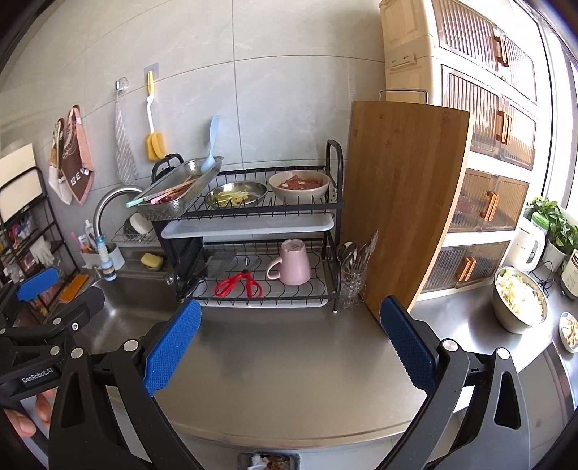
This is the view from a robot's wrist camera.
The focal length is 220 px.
Given the bamboo cutting board near column 405, row 203 and the spot at column 212, row 93, return the one closer to the camera.
the bamboo cutting board near column 405, row 203
Of the spot at column 180, row 128 and the spot at column 167, row 295, which is a longer way from the camera?
the spot at column 167, row 295
Tell me the distance from the viewpoint to the spot at column 371, row 205.
50.1 cm
depth of the spot at column 365, row 257
46.2 cm
